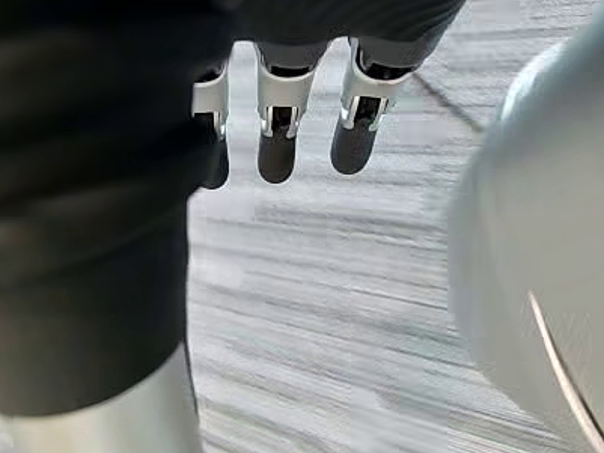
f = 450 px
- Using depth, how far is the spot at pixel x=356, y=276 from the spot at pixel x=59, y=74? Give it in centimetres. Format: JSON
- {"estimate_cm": 56.4}
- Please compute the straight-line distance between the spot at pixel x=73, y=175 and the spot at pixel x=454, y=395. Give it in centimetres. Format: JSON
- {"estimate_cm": 56.1}
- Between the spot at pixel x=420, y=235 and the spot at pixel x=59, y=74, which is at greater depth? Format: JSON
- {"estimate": "spot at pixel x=420, y=235"}
